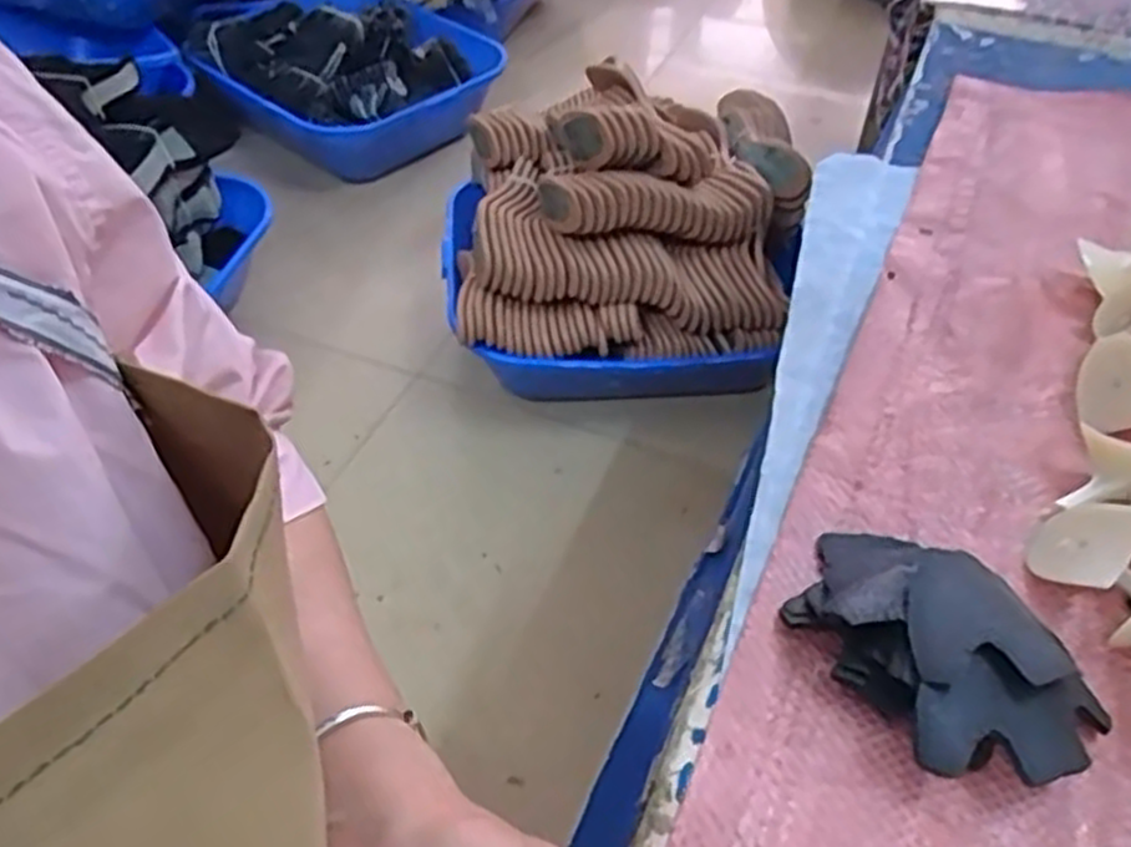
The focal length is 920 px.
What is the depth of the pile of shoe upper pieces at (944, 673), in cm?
37.3
